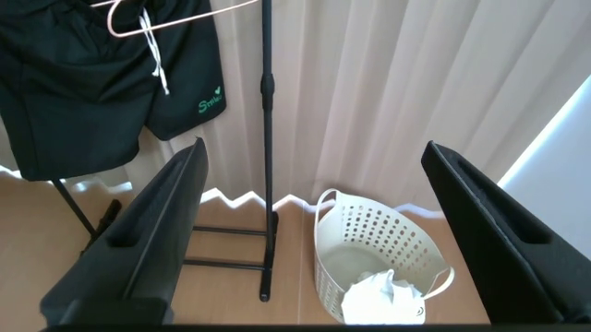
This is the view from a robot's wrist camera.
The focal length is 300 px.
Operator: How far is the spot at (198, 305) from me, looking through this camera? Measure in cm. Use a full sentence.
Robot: Relative to the camera, the spot at (198, 305) sits at a depth of 109.2 cm.
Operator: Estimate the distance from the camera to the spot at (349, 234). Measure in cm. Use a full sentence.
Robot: The z-distance from the camera to the spot at (349, 234) is 127.1 cm.
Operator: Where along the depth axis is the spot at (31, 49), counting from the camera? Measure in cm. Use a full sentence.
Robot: The z-distance from the camera to the spot at (31, 49) is 54.3 cm.
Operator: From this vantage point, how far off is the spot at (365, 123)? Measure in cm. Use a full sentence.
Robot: In camera coordinates, the spot at (365, 123) has a depth of 110.0 cm.
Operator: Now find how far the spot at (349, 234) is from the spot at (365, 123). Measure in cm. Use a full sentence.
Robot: The actual distance between the spot at (365, 123) and the spot at (349, 234) is close to 48.6 cm.
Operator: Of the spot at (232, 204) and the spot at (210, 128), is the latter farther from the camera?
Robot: No
